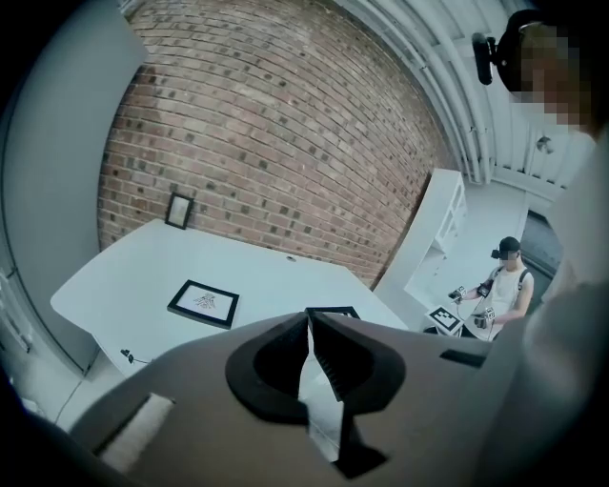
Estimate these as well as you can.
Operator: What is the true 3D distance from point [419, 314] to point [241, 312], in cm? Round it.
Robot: It's about 131 centimetres.
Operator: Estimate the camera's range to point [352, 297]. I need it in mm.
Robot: 664 millimetres, roughly.
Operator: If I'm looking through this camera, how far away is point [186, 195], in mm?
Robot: Point [186, 195] sits about 555 millimetres away.
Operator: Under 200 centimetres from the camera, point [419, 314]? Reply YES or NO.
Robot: YES.
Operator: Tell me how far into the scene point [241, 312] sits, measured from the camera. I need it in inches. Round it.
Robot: Maybe 14 inches.
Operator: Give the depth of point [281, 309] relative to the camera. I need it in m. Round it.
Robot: I'd estimate 0.42 metres.
